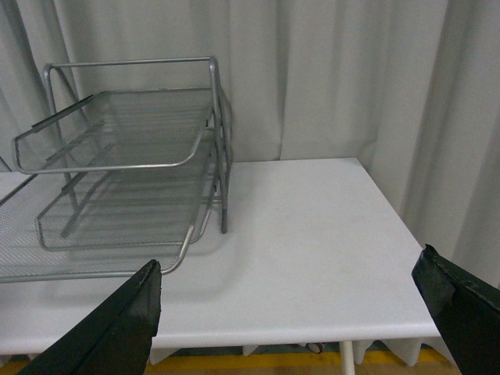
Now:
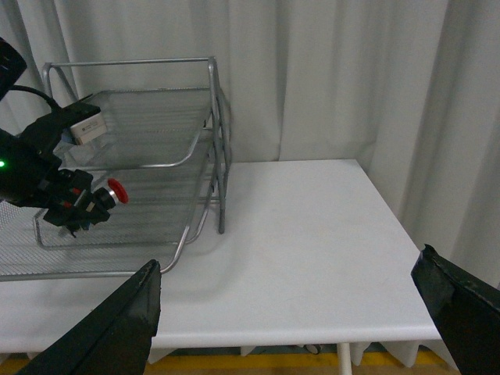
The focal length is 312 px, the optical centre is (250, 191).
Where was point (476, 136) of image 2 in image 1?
[478, 134]
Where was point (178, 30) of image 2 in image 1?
[178, 29]
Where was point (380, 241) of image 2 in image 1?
[382, 240]
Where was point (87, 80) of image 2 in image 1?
[88, 81]
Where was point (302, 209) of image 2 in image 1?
[304, 208]
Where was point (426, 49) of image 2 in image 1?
[426, 47]
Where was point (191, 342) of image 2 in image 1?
[194, 342]
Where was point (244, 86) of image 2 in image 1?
[244, 85]
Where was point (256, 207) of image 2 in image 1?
[258, 206]
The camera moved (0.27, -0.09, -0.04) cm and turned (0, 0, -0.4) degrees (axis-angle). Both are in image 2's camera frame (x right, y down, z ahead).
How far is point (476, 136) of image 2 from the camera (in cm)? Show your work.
In image 1: (478, 134)
Lens distortion: small
Without the rotation = (478, 134) rotated by (0, 0, 0.4) degrees = (478, 136)
Shift in x = 478 − 476 = 2 px, too small to triangulate
Depth by eye ≈ 62.5 cm
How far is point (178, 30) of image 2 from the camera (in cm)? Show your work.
In image 1: (178, 29)
Lens distortion: small
Without the rotation = (178, 29) rotated by (0, 0, 0.4) degrees = (179, 29)
Shift in x = 179 − 178 = 1 px, too small to triangulate
Depth by eye ≈ 58.8 cm
